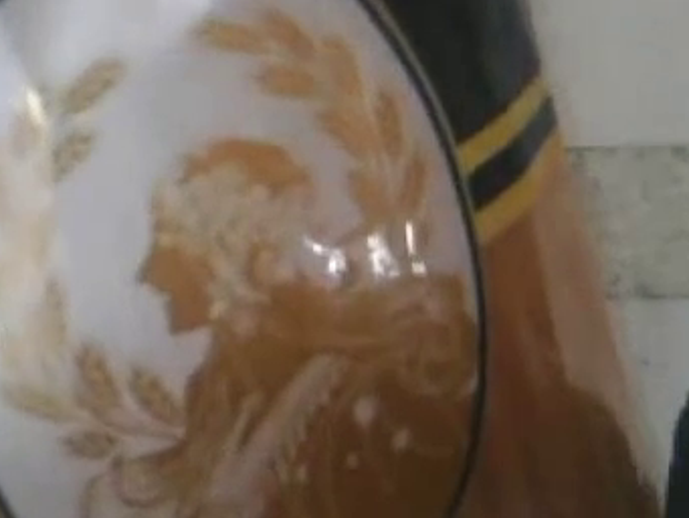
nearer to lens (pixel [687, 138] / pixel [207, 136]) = Pixel [207, 136]
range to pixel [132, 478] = 9 cm
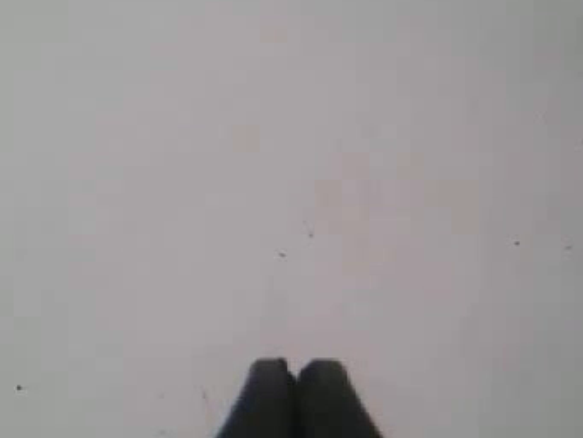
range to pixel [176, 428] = 29 cm
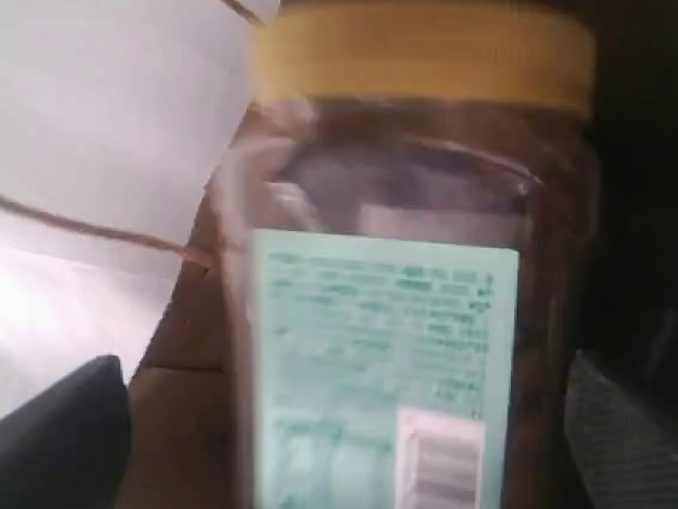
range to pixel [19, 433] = 9 cm
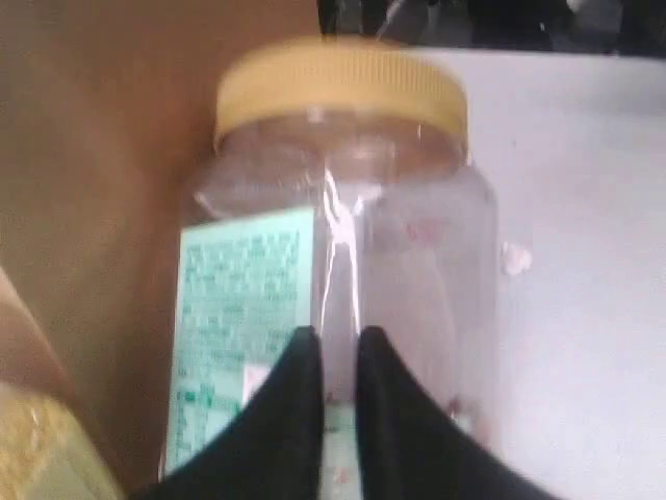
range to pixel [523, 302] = 35 cm
